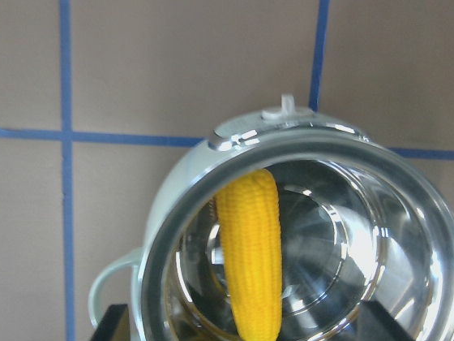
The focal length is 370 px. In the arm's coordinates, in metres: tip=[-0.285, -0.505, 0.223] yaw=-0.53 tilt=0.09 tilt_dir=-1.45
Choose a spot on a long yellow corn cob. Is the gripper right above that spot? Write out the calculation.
Long yellow corn cob: at (247, 205)
Where the gripper would land: (216, 216)
Gap right in the picture ~ 0.024 m
Gap up in the picture ~ 0.011 m
Picture right, in the arm's axes = (cos(yaw), sin(yaw)) = (cos(-0.53), sin(-0.53)) = (0.863, -0.506)
Picture up, in the arm's axes = (-sin(yaw), cos(yaw)) = (0.506, 0.863)
Move = gap right * picture right + gap up * picture up = 0.024 * (0.863, -0.506) + 0.011 * (0.506, 0.863) = (0.026, -0.003) m
Goal = tip + move = (-0.285, -0.505) + (0.026, -0.003) = (-0.259, -0.508) m
Distance to move = sqrt(0.026**2 + (-0.003)**2) = 0.026 m
Lined up (within 0.02 m)? 0.026 >= 0.02, so no
